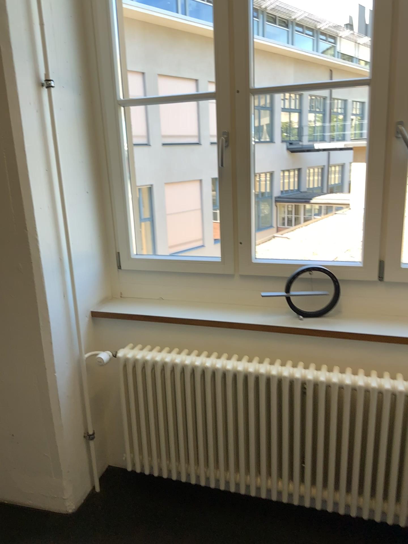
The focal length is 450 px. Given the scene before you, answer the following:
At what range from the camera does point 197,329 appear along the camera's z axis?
205 centimetres

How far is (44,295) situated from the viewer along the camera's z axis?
1.85 metres

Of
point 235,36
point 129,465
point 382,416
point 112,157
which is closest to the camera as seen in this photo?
point 382,416

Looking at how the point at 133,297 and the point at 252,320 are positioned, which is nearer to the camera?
the point at 252,320

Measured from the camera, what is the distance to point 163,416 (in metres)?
2.05

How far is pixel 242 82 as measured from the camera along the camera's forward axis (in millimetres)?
1881

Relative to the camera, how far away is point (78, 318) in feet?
7.00

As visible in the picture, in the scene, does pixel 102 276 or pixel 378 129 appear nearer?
pixel 378 129

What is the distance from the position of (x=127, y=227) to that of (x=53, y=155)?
54cm

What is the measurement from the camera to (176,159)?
4.89 metres

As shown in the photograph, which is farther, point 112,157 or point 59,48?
point 112,157

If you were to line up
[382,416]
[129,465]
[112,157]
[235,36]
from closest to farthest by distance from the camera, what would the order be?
[382,416] < [235,36] < [112,157] < [129,465]

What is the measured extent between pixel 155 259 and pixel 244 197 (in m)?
0.57

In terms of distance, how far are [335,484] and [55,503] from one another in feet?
4.19

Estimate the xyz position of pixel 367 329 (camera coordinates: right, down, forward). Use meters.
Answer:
(0.65, 0.25, 1.78)

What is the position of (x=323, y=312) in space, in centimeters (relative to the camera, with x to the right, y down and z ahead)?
(53, 20, 199)

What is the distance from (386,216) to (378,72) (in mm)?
555

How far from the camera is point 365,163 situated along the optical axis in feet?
5.96

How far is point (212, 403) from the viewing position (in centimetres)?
194

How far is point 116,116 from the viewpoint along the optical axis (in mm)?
2109

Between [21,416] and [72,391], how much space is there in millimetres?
239

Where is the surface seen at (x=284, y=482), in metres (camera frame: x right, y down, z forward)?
(0.36, 0.96, 2.01)

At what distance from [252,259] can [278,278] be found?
150mm
